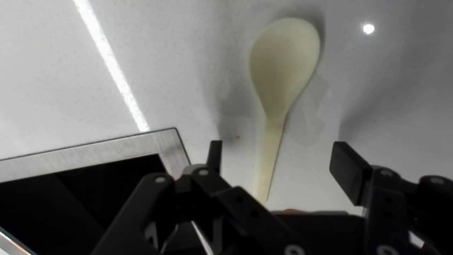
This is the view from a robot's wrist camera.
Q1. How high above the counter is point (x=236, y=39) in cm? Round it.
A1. 0 centimeters

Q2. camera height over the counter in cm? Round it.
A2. 13 centimeters

